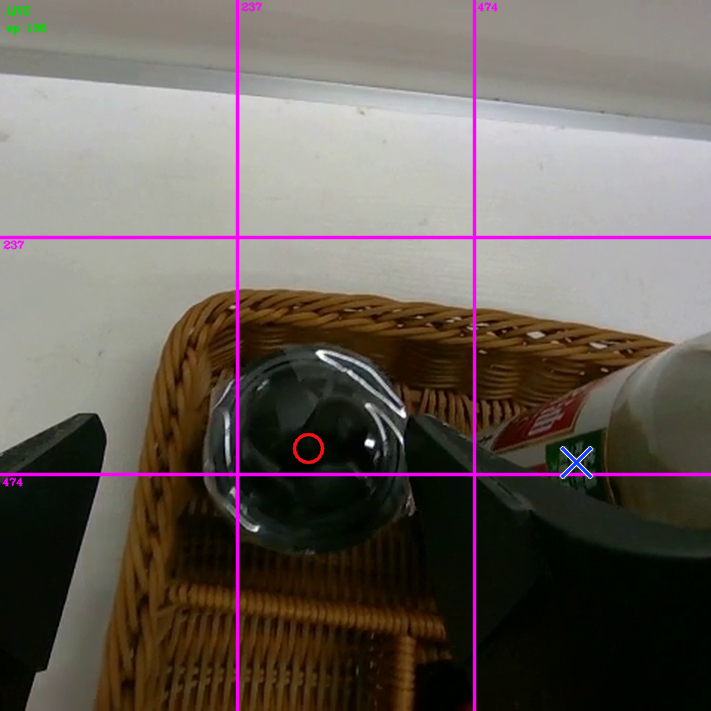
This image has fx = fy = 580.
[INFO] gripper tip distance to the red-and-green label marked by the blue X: 8.1 cm
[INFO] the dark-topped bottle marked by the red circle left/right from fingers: 1.6 cm to the right
